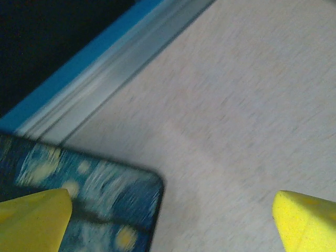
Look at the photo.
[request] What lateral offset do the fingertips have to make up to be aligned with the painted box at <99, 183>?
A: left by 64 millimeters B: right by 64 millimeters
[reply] A
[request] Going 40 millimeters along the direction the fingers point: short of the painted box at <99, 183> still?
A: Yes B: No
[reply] A
